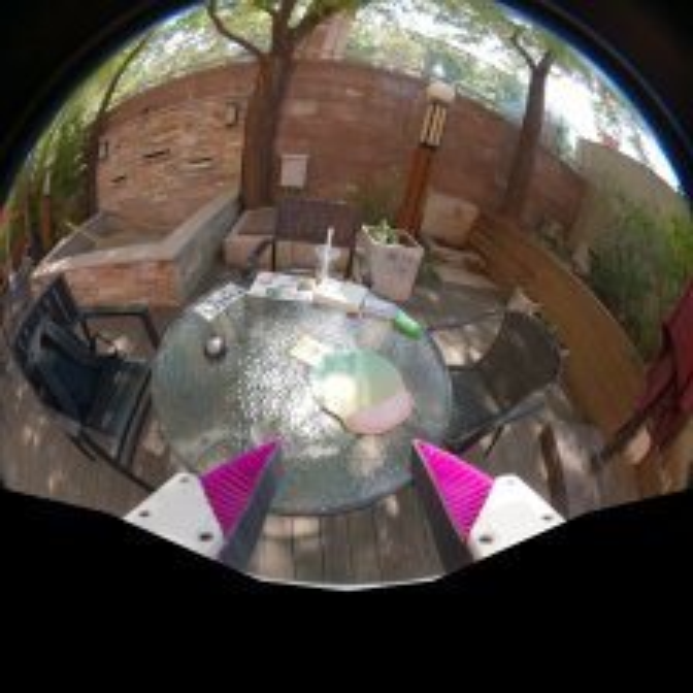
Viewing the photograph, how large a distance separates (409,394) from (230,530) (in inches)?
23.67

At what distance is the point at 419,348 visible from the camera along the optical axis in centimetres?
76.6

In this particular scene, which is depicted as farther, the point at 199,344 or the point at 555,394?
the point at 555,394

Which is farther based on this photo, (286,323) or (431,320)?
(431,320)

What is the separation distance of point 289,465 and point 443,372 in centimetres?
47.2

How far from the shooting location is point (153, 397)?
1.611 ft

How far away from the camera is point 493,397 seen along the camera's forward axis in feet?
3.779

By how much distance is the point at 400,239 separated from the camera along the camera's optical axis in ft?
7.571

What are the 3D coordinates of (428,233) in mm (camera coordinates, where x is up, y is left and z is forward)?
(1602, -1165, 3521)

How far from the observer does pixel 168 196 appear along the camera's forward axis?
8.536ft

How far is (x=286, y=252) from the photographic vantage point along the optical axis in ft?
8.035

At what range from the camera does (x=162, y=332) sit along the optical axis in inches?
61.09

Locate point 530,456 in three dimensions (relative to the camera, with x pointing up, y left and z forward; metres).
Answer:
(-0.718, -1.190, 1.336)

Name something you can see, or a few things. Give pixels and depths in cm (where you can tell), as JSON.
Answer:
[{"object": "potted plant", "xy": [394, 258], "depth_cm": 202.2}, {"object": "mouse", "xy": [215, 344], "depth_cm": 60.1}, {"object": "brick wall", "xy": [310, 140], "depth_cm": 264.9}, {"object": "round glass table", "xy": [249, 378]}]

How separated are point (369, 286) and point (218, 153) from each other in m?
2.943

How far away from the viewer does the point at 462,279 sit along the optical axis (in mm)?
2991

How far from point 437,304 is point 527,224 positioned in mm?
2835

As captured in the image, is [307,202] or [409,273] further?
[409,273]
